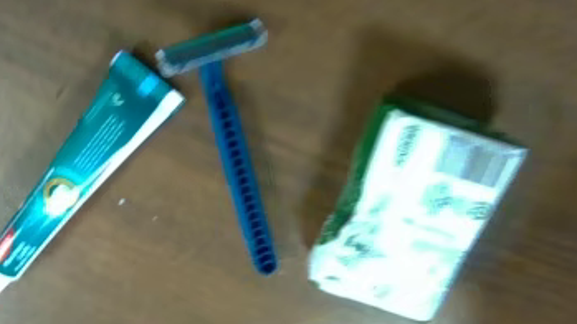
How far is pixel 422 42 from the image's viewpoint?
22.4 centimetres

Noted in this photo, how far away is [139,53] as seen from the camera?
0.23 m

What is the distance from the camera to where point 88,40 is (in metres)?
0.22

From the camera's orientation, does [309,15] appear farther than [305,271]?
No

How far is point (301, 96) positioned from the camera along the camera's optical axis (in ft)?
0.76

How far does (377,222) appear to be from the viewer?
220mm

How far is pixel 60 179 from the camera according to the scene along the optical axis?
22.6cm

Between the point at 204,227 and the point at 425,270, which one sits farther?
the point at 204,227

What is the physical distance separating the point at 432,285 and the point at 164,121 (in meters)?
0.13

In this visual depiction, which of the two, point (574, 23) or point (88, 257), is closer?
point (574, 23)

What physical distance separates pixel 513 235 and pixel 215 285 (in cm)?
14.0

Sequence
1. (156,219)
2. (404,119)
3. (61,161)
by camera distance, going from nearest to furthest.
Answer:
1. (404,119)
2. (61,161)
3. (156,219)

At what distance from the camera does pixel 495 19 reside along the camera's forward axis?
22.1cm

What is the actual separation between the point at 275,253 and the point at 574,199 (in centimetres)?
13.2

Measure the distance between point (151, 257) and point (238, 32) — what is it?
119 millimetres

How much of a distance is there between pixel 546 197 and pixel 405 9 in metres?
0.10

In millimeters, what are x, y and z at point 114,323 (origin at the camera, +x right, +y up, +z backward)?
(-93, -86, -276)

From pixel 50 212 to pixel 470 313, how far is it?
0.20 m

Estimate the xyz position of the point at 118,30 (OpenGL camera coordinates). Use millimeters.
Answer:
(-73, 56, -221)

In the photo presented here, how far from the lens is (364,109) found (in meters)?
0.23

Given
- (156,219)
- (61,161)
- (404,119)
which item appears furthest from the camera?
(156,219)

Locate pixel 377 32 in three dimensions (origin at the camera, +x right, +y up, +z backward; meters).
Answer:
(0.035, 0.052, -0.222)

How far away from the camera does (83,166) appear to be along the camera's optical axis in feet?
0.74
